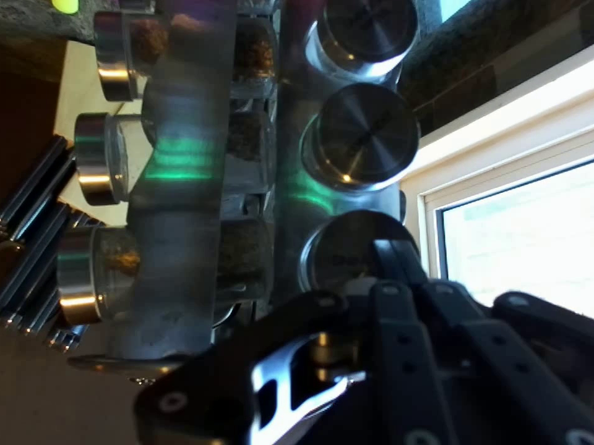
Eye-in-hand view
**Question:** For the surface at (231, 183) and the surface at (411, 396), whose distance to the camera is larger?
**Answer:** the surface at (231, 183)

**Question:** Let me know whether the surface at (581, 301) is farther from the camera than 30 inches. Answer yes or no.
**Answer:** no

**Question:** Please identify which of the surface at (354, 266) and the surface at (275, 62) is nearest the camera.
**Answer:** the surface at (354, 266)

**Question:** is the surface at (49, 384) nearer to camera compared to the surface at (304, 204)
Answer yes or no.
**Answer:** no

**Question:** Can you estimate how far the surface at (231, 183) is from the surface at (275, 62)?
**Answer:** 2.8 inches

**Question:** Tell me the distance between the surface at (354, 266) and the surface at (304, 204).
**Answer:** 2.1 inches

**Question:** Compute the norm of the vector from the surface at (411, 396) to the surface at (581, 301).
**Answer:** 20.0 inches

